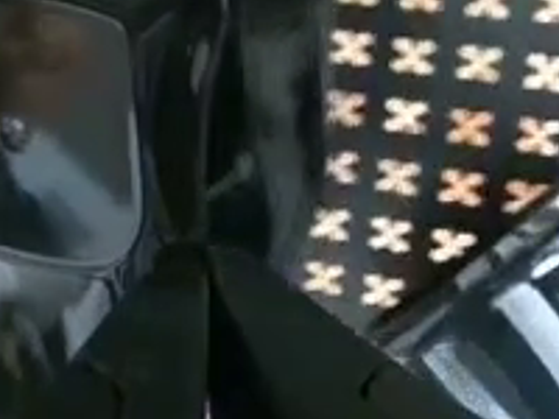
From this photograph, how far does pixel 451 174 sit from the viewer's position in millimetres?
170

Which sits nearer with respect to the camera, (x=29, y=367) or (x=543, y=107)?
(x=29, y=367)

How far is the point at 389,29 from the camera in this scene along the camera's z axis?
6.58 inches

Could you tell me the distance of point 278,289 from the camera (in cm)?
9.3

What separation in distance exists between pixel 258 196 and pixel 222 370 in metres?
0.056

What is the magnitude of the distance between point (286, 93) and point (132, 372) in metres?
0.085

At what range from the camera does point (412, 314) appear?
154 mm

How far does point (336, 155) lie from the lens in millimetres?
175

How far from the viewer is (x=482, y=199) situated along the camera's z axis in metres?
0.170

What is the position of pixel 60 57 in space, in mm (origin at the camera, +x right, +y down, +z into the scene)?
(-31, -21, 123)

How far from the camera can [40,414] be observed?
2.56 inches

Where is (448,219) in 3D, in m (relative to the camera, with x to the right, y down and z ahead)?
(0.030, 0.001, 0.172)

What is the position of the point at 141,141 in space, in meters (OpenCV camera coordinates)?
(-0.019, -0.009, 0.124)

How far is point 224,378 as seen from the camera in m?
0.089

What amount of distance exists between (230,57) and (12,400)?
62 mm

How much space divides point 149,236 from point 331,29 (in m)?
0.062

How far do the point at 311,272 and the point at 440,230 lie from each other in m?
0.026

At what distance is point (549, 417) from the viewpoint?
0.155 metres
